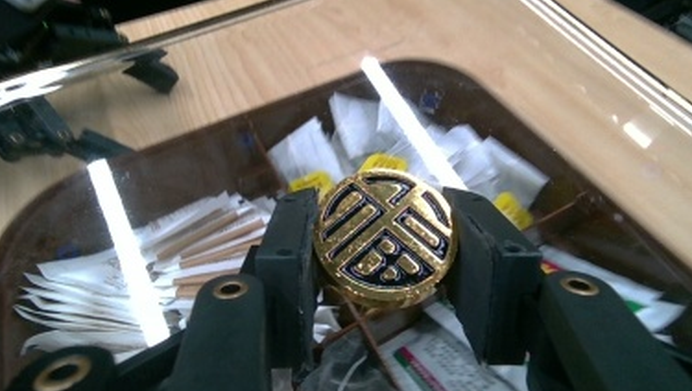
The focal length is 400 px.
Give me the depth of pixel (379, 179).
Approximately 10.4cm.
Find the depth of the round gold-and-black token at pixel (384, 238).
Approximately 9.3cm.
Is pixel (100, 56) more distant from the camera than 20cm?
Yep.
